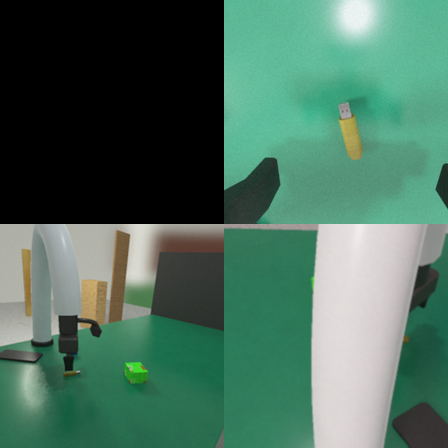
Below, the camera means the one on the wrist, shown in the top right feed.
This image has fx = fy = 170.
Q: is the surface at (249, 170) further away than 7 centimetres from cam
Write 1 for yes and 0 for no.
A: 1
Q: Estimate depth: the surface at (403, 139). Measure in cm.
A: Roughly 14.6 centimetres
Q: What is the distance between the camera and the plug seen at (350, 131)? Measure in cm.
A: Roughly 13.3 centimetres
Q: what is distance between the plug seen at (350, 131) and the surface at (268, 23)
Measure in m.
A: Roughly 0.100 metres
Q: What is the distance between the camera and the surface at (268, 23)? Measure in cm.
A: Roughly 12.2 centimetres
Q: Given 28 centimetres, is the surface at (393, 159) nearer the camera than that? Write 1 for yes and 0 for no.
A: 1
